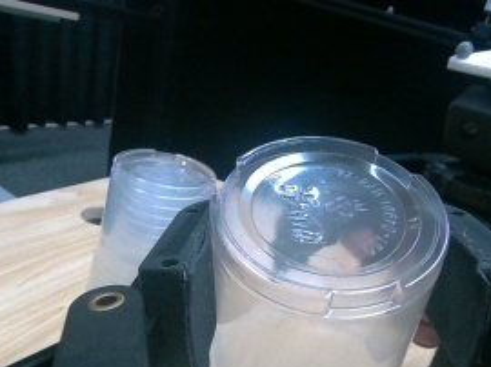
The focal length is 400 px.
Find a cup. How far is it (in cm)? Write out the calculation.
Pixel: (330, 235)
Endpoints: (215, 281), (427, 296)
Apparent span = √((427 − 215)² + (296 − 281)²) = 213 px
Actual span ≈ 4.4 cm
Distance = focal length × actual span / apparent span = 400 × 4.4 / 213 = 8.3 cm
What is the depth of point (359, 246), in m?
0.078
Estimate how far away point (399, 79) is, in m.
0.910
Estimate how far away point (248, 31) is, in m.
1.059
